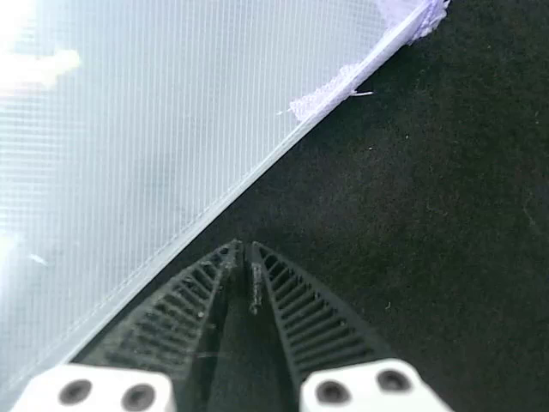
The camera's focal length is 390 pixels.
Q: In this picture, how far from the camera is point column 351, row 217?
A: Estimated at 16.0 cm.
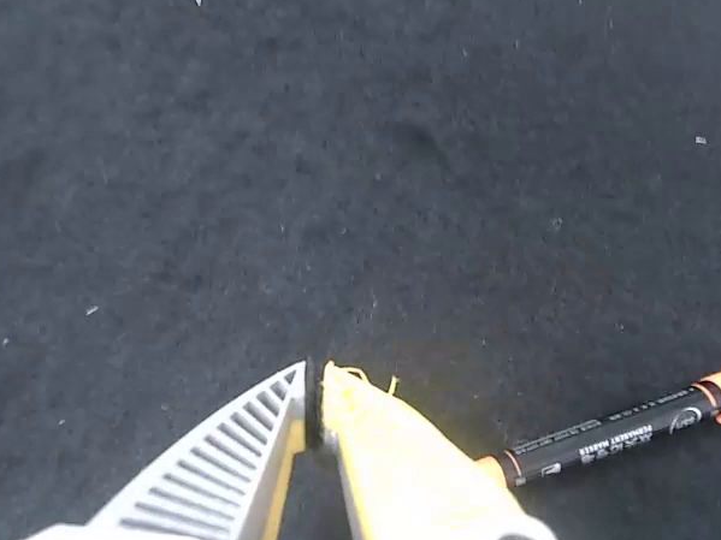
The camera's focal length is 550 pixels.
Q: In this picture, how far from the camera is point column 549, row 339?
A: Estimated at 17.9 cm.
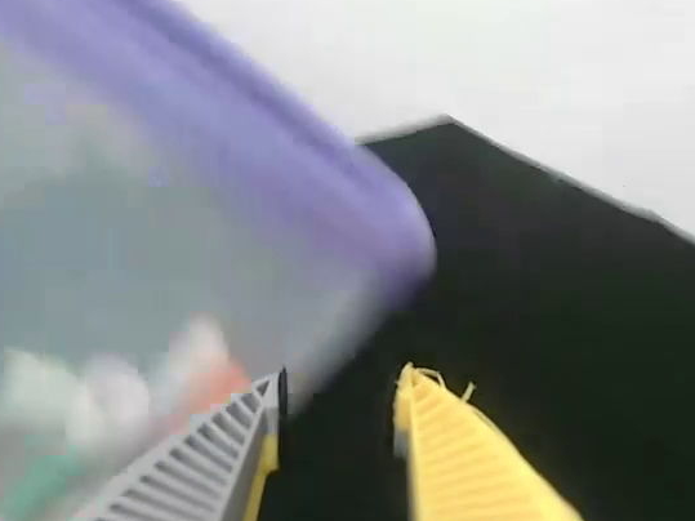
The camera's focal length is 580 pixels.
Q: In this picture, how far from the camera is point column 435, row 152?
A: Estimated at 64.6 cm.
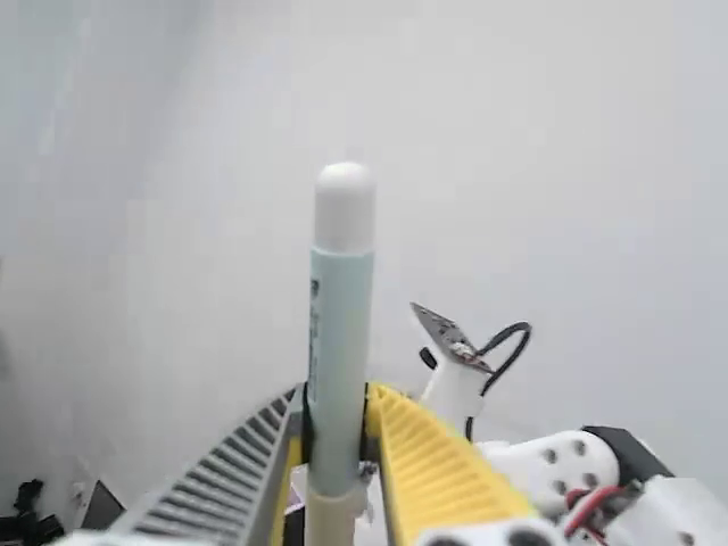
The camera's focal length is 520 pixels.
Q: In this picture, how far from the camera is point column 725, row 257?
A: Estimated at 42.3 cm.
